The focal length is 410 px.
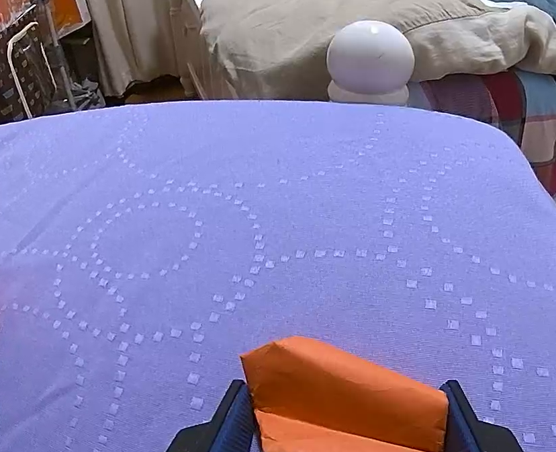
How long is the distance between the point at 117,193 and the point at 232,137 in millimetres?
72

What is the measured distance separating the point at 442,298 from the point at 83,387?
0.135 m

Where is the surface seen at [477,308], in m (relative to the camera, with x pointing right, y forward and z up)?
(0.071, 0.134, -0.028)

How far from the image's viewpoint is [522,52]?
12.52 inches

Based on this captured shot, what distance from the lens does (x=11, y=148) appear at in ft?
0.926

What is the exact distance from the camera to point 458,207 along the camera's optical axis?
0.173 metres

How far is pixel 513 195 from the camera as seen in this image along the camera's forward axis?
0.178m

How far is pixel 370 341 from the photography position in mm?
130

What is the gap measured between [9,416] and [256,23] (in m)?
0.389

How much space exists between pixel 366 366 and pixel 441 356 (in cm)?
3.5

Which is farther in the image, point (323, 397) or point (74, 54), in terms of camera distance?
point (74, 54)

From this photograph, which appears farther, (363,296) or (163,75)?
(163,75)

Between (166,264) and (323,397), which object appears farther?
(166,264)

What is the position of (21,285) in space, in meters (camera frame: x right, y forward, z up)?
(-0.126, 0.172, -0.023)

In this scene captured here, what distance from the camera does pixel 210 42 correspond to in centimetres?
43.6

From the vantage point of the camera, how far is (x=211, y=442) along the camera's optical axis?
0.084m

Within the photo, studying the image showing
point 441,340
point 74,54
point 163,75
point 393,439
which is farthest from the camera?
point 163,75

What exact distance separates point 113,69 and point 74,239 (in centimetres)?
180.8

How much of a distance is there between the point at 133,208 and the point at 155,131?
0.076 metres

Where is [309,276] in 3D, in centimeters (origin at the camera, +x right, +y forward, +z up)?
(1.2, 15.4, -1.9)

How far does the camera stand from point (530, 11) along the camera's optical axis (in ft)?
1.004

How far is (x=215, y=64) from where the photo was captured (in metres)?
0.427

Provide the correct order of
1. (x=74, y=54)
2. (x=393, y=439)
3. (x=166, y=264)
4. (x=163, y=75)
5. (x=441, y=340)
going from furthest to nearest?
(x=163, y=75) → (x=74, y=54) → (x=166, y=264) → (x=441, y=340) → (x=393, y=439)
